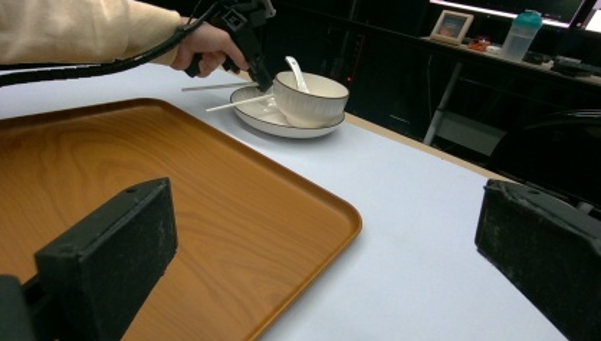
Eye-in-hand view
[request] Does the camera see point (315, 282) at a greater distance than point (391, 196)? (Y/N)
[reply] N.
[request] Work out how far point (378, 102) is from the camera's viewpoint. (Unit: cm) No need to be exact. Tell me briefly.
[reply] Point (378, 102) sits about 231 centimeters away.
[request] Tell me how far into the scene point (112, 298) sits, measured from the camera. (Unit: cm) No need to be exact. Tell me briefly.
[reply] Estimated at 6 centimeters.
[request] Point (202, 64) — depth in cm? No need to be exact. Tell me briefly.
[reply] Point (202, 64) sits about 44 centimeters away.
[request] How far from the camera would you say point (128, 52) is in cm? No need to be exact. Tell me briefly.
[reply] Its depth is about 36 centimeters.
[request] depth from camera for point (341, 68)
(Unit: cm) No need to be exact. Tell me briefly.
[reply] 227 centimeters.
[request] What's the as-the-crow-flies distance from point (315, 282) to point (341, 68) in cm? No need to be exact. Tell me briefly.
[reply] Straight line: 220 centimeters.
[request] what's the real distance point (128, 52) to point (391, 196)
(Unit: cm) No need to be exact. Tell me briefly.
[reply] I get 35 centimeters.
